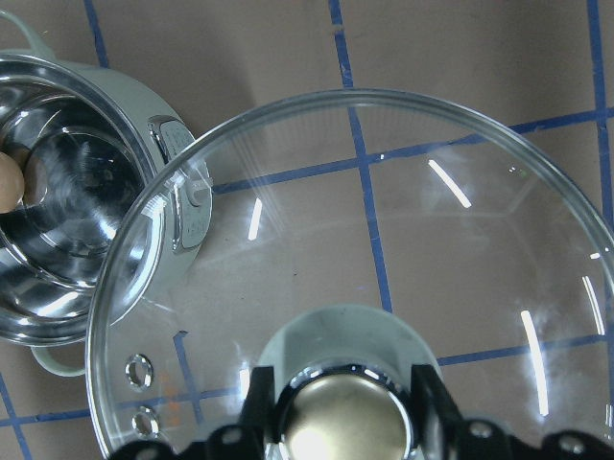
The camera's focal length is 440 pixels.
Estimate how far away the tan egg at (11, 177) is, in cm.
42.3
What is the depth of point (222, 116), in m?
0.459
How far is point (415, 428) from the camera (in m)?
0.134
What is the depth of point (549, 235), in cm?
43.5
